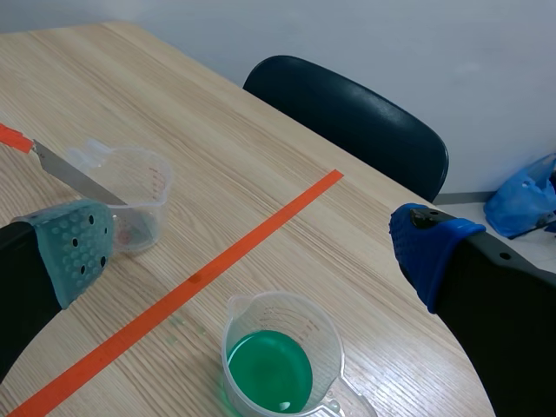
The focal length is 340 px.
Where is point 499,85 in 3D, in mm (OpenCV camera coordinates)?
(807, -453, 1256)

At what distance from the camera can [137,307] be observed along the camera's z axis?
34.0cm

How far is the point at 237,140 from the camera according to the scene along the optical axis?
57.5 cm

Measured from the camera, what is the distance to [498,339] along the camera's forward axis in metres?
0.073

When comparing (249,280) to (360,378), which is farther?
(249,280)

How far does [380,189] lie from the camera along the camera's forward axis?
1.849 ft

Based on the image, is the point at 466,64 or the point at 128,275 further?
the point at 466,64

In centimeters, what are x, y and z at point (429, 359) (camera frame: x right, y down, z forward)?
(16.1, 16.8, 37.0)

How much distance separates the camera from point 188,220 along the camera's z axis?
0.432 meters

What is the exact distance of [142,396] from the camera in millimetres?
288

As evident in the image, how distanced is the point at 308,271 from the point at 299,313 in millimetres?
134

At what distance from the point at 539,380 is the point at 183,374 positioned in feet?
1.000

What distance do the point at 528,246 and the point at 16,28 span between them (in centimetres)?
216.1

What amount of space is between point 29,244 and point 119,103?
573 millimetres

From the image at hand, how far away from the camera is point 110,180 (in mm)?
381

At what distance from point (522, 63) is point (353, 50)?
2.229 feet

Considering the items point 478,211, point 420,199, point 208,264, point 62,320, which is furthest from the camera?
point 478,211

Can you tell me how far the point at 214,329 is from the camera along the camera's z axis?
341 millimetres

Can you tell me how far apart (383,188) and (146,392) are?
0.441 meters

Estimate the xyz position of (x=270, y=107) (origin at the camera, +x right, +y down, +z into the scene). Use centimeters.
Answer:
(-2.5, -19.6, 67.1)

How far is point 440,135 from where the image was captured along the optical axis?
1.378m

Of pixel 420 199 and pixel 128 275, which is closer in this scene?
pixel 128 275

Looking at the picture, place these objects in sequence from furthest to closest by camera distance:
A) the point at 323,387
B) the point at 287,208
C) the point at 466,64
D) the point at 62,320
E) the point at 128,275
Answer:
the point at 466,64, the point at 287,208, the point at 128,275, the point at 62,320, the point at 323,387
